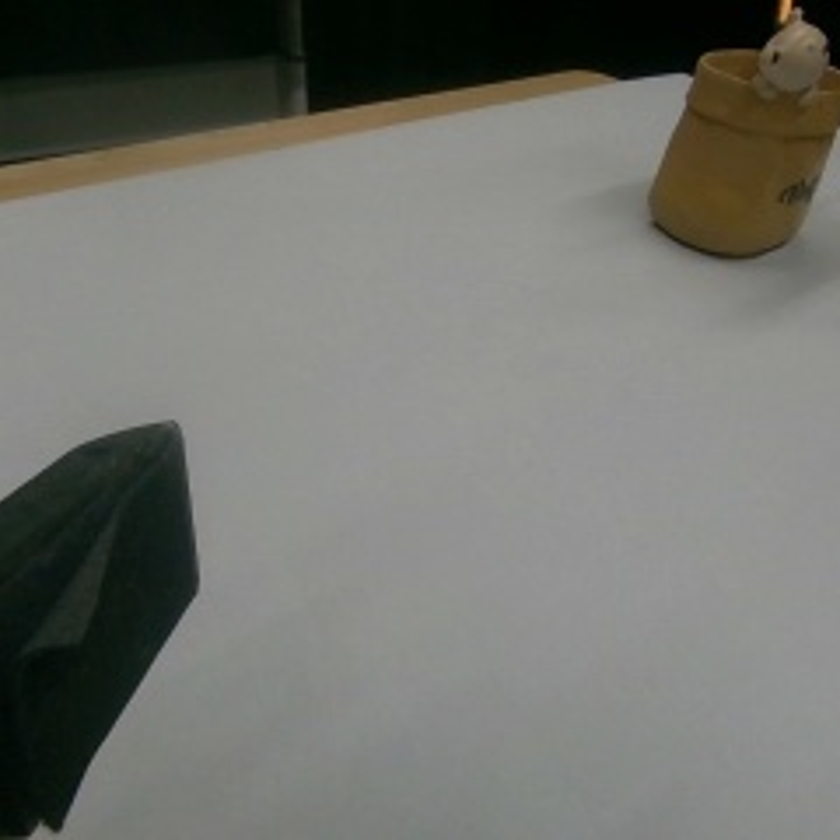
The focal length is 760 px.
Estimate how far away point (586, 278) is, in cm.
34.3
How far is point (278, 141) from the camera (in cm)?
49.8
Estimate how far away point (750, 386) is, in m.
0.288
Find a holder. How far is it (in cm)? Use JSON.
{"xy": [743, 159], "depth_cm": 34.1}
